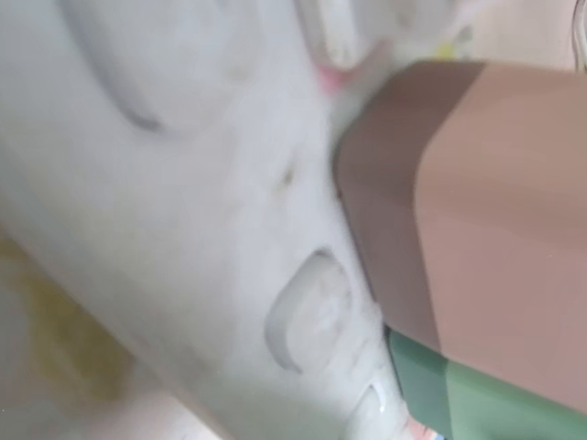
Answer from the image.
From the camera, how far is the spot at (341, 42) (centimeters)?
5.2 centimeters
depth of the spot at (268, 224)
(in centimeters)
5.6 centimeters
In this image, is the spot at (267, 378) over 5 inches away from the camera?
nope
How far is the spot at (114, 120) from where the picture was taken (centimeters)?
4.6 centimeters
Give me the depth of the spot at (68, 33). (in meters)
0.044 meters
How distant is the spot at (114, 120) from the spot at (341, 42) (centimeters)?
2.5 centimeters
